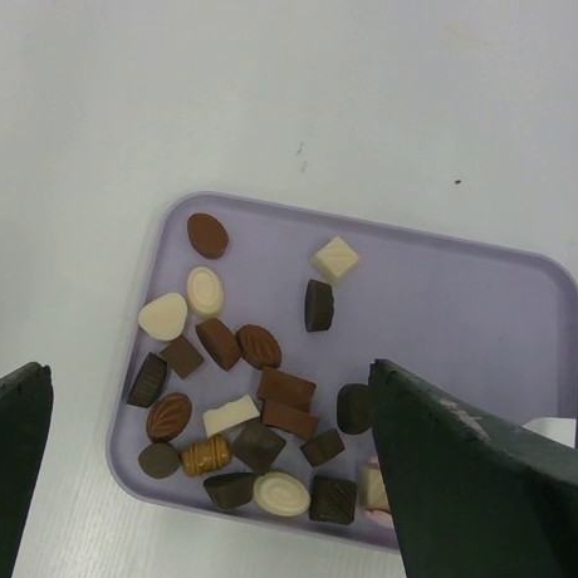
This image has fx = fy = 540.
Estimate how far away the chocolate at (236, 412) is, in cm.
34.7
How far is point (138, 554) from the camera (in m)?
0.335
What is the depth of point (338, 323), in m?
0.384
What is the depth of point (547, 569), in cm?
7.0
